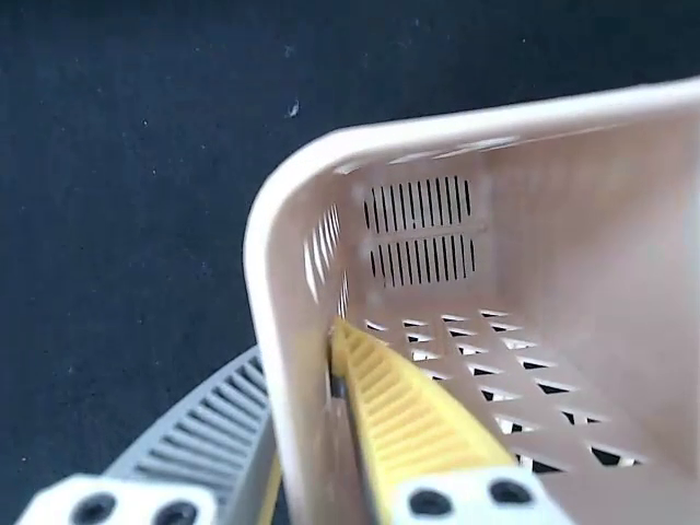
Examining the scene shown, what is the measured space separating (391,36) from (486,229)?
0.088 meters

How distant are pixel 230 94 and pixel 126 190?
0.060m

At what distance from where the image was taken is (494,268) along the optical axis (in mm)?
212

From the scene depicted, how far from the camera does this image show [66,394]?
0.721ft

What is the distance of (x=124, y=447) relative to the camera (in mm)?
223

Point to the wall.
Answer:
(525,219)

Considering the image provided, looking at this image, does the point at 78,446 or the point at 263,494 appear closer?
the point at 263,494

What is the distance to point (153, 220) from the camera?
21.2cm

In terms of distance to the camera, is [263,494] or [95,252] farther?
[95,252]

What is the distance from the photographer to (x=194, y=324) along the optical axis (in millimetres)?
216

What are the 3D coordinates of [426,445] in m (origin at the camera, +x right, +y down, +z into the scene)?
(0.015, 0.033, 0.086)

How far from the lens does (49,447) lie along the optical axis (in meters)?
0.222

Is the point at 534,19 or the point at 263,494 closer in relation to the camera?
the point at 263,494

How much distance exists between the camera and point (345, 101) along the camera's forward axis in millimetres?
206

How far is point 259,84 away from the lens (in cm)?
20.6

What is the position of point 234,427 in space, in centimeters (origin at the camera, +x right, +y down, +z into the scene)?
(-1.9, 3.1, 9.1)

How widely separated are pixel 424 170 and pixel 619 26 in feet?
0.320

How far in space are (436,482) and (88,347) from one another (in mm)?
189
